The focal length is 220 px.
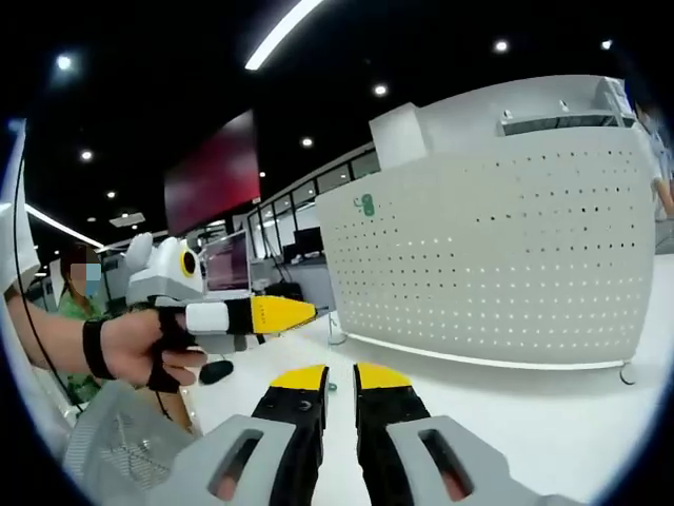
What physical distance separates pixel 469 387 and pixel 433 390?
61 mm

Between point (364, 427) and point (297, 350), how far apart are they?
20.53 inches

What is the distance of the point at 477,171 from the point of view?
26.6 cm

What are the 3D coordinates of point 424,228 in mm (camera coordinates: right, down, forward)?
(143, -55, 356)

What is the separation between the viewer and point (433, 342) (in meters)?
0.388

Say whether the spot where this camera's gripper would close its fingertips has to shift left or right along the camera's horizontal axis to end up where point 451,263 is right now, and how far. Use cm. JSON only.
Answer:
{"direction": "right", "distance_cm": 17.1}

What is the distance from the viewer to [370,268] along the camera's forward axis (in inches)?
18.40

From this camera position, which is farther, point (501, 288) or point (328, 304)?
point (328, 304)

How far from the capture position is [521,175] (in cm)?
21.7

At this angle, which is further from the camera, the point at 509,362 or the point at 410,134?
the point at 410,134

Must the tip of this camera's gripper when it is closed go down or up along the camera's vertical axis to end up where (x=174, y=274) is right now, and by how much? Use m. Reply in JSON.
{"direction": "up", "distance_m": 0.043}

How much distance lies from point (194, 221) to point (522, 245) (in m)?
0.983

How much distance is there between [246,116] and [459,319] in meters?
0.849

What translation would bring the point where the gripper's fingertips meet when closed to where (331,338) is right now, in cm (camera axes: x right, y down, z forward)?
(-3.6, 15.5, 44.5)

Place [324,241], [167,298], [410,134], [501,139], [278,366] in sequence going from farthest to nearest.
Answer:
[410,134], [324,241], [278,366], [501,139], [167,298]

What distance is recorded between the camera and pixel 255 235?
6299mm

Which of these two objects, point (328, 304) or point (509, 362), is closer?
point (509, 362)

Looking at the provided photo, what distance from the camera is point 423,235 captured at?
361 millimetres

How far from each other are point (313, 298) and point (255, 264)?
9.919 ft

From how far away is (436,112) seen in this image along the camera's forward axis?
225.4cm

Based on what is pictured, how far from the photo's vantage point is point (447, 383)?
0.988 ft

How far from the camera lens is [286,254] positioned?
3.072 m

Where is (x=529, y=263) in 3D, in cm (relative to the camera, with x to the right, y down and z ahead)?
(27.3, 0.4, 23.7)

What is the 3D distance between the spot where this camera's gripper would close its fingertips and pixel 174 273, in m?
0.165

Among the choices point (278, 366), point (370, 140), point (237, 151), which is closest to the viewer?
point (278, 366)

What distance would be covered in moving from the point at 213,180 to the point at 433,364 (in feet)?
2.832

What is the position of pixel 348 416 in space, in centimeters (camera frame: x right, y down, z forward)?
(1.2, 24.1, 28.2)
